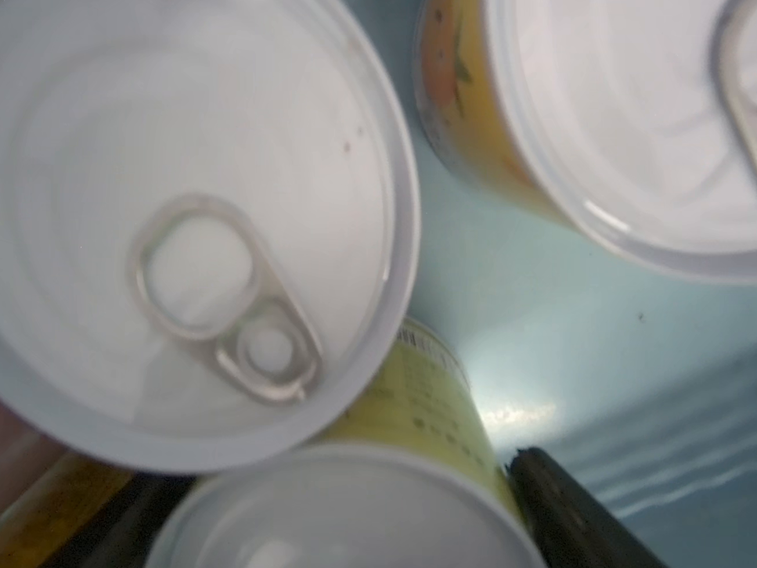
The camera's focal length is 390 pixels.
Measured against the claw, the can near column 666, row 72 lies right.
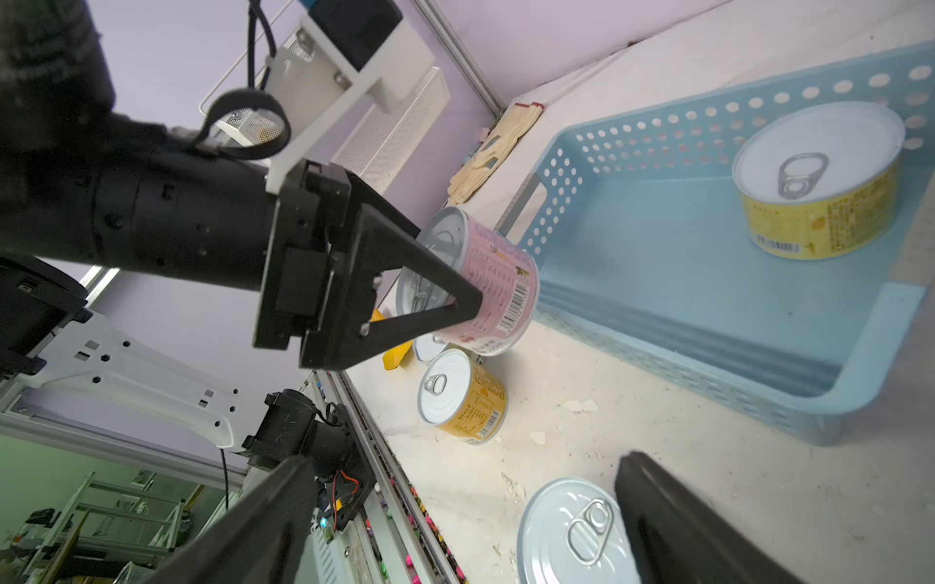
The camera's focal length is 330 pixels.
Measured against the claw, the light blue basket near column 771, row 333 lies right.
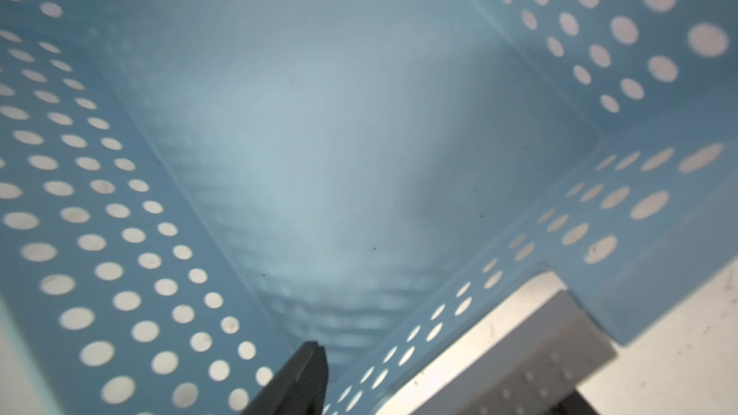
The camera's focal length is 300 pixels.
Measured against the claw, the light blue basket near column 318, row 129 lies left.
